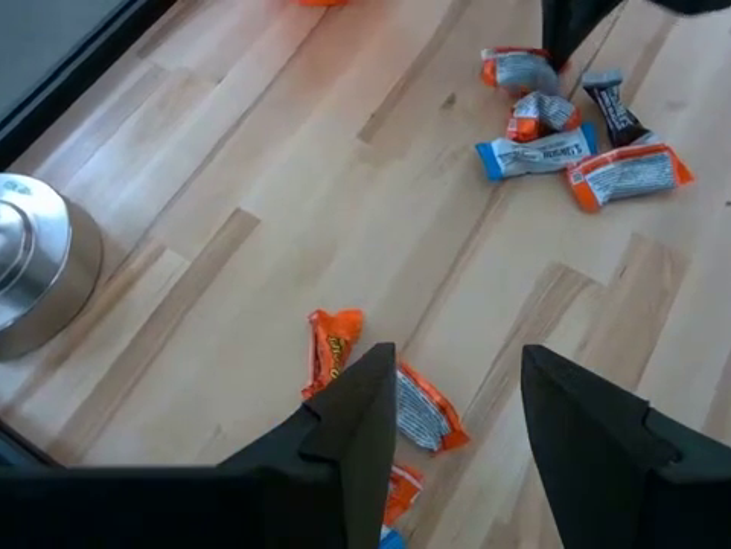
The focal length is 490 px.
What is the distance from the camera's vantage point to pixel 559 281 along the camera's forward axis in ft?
1.076

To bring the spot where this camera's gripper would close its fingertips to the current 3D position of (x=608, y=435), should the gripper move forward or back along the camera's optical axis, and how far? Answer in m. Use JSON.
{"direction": "back", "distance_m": 0.044}

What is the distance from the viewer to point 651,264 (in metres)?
0.324

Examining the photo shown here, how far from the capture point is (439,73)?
40.6 centimetres

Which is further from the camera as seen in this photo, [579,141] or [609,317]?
[579,141]

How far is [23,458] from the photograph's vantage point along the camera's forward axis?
31.2 cm

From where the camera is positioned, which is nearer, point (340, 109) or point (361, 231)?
point (361, 231)

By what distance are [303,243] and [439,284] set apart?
4.04 inches

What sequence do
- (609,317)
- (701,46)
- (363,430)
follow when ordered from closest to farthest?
(363,430) → (609,317) → (701,46)

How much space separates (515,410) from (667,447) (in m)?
0.257

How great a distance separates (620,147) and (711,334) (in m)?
0.148

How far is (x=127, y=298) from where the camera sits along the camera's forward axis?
365 millimetres

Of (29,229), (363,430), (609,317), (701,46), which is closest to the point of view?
(363,430)

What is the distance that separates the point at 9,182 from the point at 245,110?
0.566ft

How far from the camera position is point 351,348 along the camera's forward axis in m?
0.320

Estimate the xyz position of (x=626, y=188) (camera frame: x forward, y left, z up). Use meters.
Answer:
(0.334, -0.186, 0.062)

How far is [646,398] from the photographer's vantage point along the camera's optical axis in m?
0.293

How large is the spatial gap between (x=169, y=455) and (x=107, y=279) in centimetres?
13.6

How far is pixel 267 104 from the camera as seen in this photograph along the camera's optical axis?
415mm

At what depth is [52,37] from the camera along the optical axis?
0.449 m

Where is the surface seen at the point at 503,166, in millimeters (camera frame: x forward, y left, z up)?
(350, -100, 78)

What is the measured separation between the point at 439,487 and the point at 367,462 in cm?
24.6

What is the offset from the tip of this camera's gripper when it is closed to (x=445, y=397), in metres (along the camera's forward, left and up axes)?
(0.202, -0.030, -0.058)

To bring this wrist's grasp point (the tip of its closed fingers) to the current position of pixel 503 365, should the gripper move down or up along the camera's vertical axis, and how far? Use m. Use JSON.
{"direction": "down", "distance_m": 0.039}

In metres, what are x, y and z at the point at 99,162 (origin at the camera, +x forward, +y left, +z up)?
(0.413, 0.209, 0.089)

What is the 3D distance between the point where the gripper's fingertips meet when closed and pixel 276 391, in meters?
0.239

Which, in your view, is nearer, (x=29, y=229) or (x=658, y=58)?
(x=29, y=229)
